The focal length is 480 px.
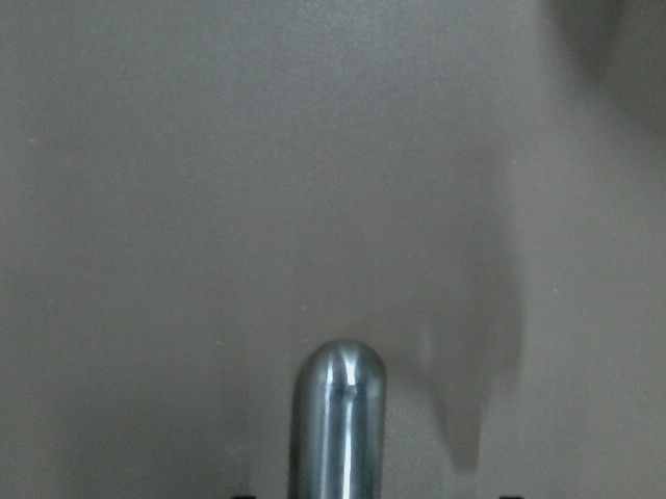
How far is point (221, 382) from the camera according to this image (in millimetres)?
148

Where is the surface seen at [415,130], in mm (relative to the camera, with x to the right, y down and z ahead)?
(24, -35, 144)

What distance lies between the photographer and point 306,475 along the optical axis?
13.9 cm

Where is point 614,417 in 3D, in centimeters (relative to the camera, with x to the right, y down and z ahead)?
(9.7, 5.9, 16.6)

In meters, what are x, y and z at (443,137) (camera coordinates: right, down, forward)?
(0.033, -0.033, 0.145)

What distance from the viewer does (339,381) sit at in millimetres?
134

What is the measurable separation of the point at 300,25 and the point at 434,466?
0.474ft

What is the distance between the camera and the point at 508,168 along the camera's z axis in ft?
0.489

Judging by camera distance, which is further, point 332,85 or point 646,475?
point 646,475

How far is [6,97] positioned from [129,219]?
0.045 meters

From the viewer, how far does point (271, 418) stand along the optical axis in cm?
15.1

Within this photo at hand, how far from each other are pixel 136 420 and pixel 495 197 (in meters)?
0.130

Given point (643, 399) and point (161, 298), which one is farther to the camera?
point (643, 399)

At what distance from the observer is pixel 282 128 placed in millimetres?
139

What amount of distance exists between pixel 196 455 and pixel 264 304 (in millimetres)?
53

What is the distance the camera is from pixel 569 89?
0.485 feet

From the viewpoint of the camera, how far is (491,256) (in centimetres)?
15.2

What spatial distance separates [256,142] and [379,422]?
0.089m

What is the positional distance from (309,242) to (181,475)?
0.084m

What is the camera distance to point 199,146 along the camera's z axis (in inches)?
5.40

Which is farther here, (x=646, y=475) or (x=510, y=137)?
(x=646, y=475)
